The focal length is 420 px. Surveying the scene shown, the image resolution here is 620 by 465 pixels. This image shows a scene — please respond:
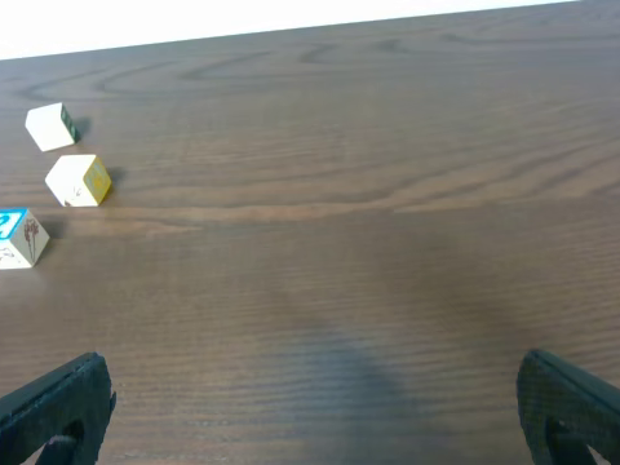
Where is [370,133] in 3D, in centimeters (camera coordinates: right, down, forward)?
(5.2, -8.6, 36.5)

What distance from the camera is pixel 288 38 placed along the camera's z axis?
1.689 feet

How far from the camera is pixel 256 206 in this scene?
316mm

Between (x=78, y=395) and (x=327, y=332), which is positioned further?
(x=327, y=332)

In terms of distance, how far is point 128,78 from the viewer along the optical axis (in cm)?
48.0

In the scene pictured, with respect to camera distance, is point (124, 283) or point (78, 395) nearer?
point (78, 395)

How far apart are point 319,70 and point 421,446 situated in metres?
0.379

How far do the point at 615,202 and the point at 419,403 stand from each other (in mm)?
206

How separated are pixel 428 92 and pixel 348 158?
12.5cm

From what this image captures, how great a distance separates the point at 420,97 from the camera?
399 millimetres

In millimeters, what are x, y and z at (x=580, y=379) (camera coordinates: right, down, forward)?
(50, 27, 78)

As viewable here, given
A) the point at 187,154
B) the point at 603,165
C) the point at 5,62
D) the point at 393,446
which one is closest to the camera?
the point at 393,446

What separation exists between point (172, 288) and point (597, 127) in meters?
0.358

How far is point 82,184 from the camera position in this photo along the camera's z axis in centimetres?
31.1

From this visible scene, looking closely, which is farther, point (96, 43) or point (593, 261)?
point (96, 43)

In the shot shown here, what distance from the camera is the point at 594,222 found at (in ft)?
0.912

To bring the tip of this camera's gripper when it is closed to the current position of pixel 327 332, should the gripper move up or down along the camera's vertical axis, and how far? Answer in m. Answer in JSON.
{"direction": "down", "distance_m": 0.023}

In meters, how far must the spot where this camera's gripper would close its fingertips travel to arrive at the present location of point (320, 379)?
0.134

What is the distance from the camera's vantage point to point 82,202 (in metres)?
0.326

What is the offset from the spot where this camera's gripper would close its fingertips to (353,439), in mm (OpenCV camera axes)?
(21, 65, 105)

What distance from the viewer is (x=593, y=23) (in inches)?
18.68

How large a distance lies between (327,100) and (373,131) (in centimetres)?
7.0

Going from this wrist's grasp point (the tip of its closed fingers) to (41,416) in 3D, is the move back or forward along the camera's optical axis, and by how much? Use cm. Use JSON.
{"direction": "back", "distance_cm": 2.3}

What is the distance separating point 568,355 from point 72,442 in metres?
0.229

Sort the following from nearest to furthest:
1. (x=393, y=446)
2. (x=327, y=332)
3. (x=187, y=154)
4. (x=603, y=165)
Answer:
(x=393, y=446), (x=327, y=332), (x=603, y=165), (x=187, y=154)

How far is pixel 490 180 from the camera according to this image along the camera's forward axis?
313 mm

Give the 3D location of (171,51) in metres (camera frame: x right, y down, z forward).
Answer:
(-0.174, -0.228, 0.521)
